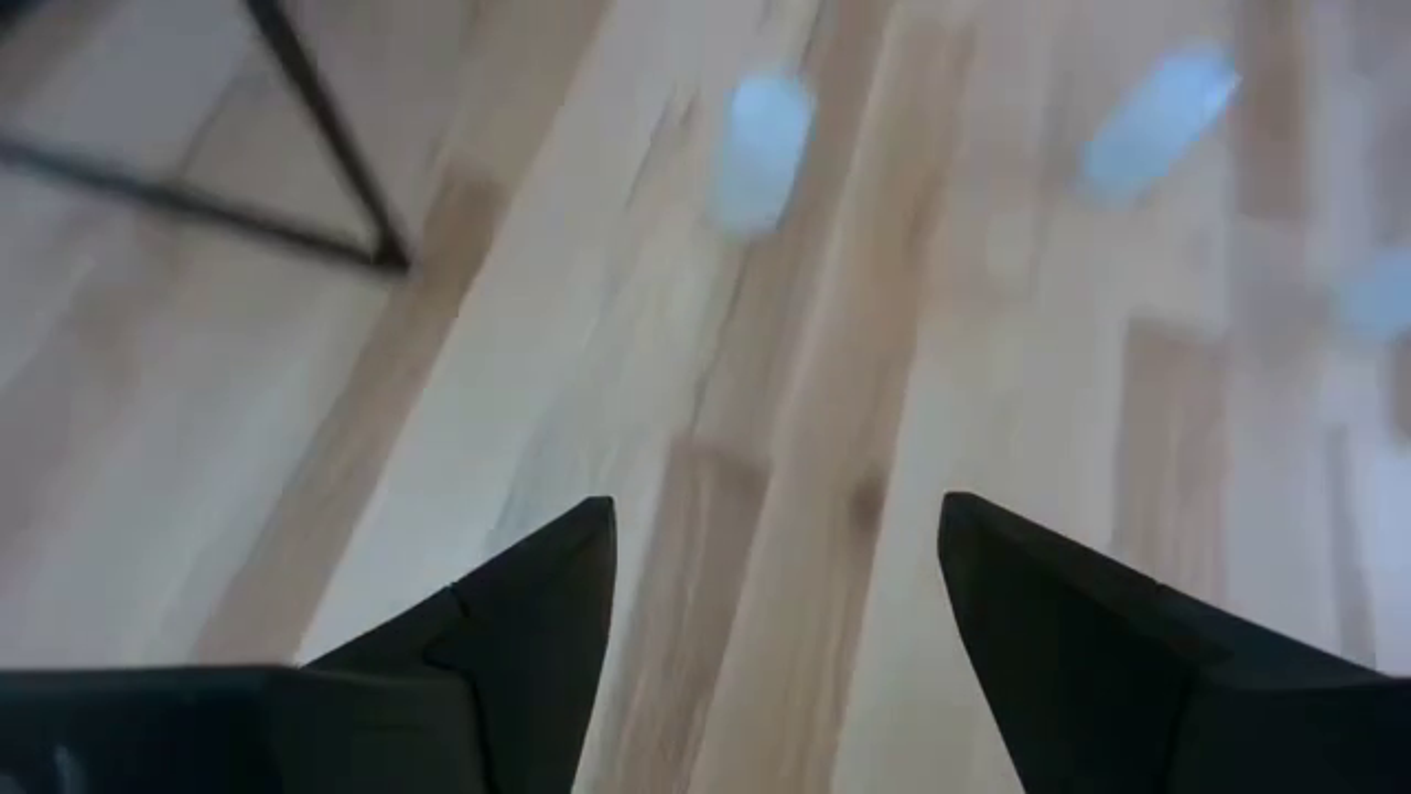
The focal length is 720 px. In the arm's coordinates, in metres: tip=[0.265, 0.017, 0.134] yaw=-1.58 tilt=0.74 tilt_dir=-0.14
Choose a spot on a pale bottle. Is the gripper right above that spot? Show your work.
Pale bottle: pixel (759, 151)
Where the gripper would land: (693, 618)
Offset right in the image ≈ 0.018 m
Offset up in the image ≈ 0.155 m
Image right, in the arm's axes = (cos(yaw), sin(yaw)) = (cos(-1.58), sin(-1.58)) = (-0.009, -1.000)
Image up, in the arm's axes = (-sin(yaw), cos(yaw)) = (1.000, -0.009)
Move = offset right × image right + offset up × image up = 0.018 × (-0.009, -1.000) + 0.155 × (1.000, -0.009) = (0.155, -0.019) m
New position = tip + move = (0.265, 0.017) + (0.155, -0.019) = (0.420, -0.002) m
Distance to move = √(0.155² + (-0.019)²) = 0.156 m
Lined up (within 0.02 m)? 0.156 ≥ 0.02, so no
